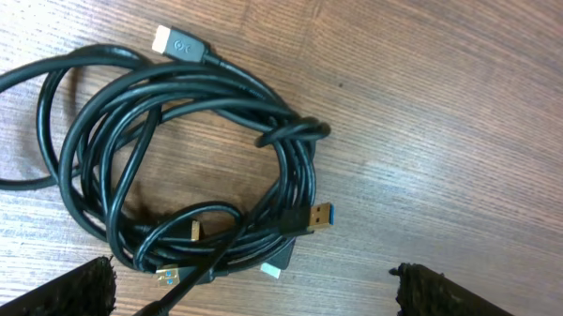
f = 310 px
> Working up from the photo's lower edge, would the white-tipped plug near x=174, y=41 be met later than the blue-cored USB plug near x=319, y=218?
yes
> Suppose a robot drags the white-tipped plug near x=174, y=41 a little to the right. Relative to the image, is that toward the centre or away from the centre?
toward the centre
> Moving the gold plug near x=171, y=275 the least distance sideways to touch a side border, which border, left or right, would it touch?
left
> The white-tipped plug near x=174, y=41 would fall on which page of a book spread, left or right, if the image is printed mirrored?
right
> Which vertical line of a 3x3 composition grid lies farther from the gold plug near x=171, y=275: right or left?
right
